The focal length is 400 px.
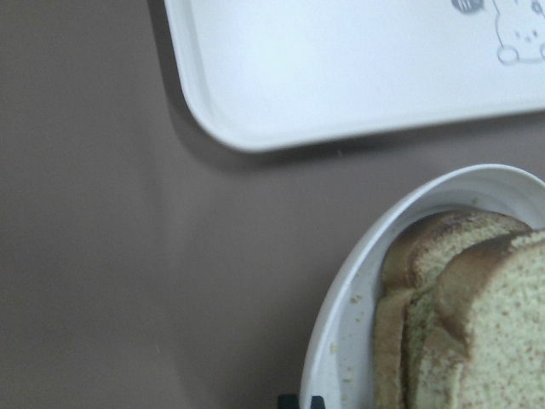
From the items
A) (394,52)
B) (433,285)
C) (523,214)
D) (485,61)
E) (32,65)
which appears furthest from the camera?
(485,61)

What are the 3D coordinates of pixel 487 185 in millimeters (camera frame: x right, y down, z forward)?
(108, -11, 199)

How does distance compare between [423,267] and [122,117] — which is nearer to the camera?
[423,267]

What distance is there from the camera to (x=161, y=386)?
0.182 meters

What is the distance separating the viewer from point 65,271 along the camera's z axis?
175mm

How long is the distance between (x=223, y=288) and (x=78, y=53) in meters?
0.131

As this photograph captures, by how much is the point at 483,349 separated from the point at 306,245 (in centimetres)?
9.7

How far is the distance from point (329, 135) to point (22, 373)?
0.185 meters

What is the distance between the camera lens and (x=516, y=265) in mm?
138

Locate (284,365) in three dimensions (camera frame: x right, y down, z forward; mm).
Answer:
(6, 81, 202)

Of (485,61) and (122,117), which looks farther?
(485,61)

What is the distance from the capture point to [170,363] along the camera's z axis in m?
0.185

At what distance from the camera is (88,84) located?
7.32 inches

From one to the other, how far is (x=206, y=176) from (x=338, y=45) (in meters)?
0.112

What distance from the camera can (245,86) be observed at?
0.691 feet

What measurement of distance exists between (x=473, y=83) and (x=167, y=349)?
0.248m

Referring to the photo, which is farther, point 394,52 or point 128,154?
point 394,52

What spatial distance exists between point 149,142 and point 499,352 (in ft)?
0.559

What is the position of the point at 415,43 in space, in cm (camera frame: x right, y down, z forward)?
(9.0, -10.3, 25.0)

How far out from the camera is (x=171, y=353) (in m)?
0.185

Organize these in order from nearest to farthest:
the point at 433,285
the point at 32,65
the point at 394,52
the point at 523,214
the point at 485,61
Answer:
the point at 433,285
the point at 32,65
the point at 523,214
the point at 394,52
the point at 485,61

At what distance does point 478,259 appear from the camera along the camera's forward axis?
0.144 meters

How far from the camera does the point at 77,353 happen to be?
173 mm
